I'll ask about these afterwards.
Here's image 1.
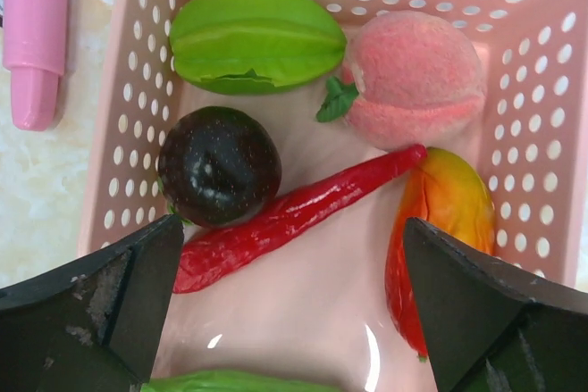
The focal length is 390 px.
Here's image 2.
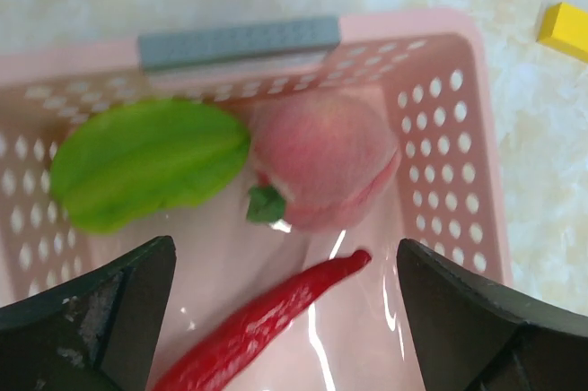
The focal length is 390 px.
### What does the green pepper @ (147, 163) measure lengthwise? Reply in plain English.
3.9 inches or so.

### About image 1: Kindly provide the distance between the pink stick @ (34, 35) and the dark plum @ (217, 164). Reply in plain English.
Somewhere around 5.6 inches.

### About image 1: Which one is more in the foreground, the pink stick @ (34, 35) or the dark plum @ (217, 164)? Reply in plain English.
The dark plum is closest.

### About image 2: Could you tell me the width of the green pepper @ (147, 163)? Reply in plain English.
My estimate is 2.0 inches.

